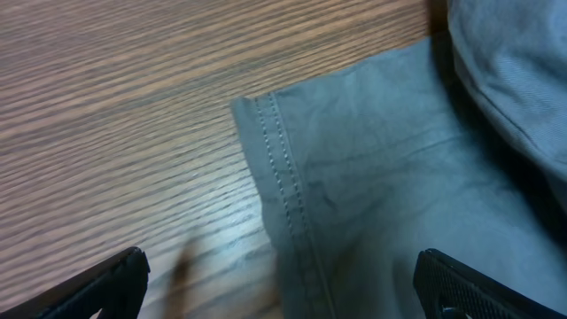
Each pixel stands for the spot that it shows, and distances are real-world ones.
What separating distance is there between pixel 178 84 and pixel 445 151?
14.1 centimetres

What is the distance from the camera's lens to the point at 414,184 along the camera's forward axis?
0.14 metres

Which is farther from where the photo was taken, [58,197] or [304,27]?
[304,27]

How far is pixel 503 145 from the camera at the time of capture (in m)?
0.14

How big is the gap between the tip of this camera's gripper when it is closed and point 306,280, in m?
0.04

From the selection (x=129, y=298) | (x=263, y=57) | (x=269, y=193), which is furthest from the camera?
(x=263, y=57)

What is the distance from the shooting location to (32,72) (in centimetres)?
15.6

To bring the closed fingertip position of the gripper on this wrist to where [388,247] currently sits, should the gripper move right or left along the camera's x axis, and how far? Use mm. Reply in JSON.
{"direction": "right", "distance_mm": 49}

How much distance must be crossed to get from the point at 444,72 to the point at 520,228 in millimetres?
84

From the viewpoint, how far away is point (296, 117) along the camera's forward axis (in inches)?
5.68

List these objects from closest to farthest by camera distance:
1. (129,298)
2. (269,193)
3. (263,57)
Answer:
(129,298) → (269,193) → (263,57)

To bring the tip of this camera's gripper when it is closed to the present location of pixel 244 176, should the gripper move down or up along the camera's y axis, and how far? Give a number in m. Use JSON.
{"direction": "up", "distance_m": 0.026}

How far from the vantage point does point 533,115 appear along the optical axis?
0.10 metres

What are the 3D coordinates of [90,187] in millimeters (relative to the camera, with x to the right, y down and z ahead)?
(-93, 14, 140)

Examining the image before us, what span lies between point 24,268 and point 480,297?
0.18 meters

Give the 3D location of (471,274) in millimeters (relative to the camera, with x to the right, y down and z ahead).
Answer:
(49, 30, 73)

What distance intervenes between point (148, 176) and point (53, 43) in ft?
0.33

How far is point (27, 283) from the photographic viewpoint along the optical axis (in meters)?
0.13

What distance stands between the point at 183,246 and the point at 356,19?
0.502 ft

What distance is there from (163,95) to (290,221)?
94mm

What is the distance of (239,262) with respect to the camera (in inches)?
5.14

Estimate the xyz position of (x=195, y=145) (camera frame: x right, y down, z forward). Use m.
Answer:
(-0.043, -0.006, 0.145)

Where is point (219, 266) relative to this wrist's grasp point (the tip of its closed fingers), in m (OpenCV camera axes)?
(-0.028, 0.014, 0.035)

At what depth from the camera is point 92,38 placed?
0.16 metres

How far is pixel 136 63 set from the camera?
0.16 metres

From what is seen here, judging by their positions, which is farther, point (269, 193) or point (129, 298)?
point (269, 193)
